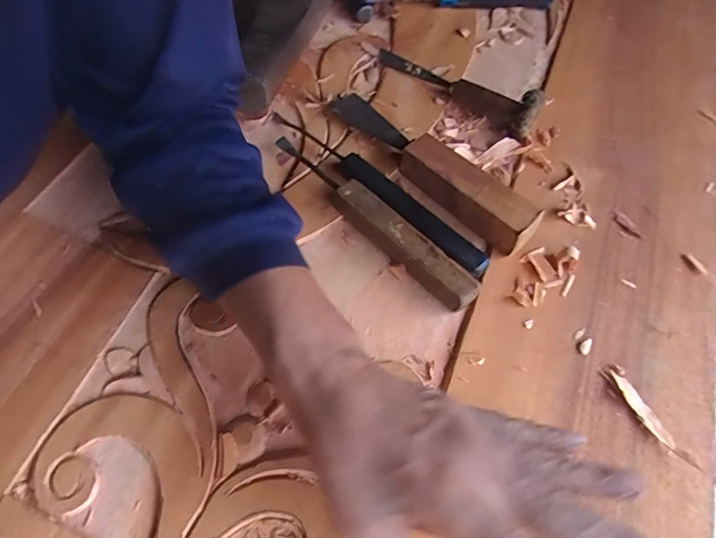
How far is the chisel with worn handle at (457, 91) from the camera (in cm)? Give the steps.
Opposite edges: (379, 61), (545, 104)
Physical size ≈ 17.0 cm
Apparent size = √((545 - 379)² + (104 - 61)²) = 171 px
Focal length ≈ 460 px
Distance = focal length · physical size / apparent size = 460 · 17.0 / 171 = 45.7 cm
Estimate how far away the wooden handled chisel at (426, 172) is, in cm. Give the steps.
Opposite edges: (344, 96), (528, 239)
Physical size ≈ 20.6 cm
Apparent size = √((528 - 344)² + (239 - 96)²) = 233 px
Distance = focal length · physical size / apparent size = 460 · 20.6 / 233 = 40.7 cm
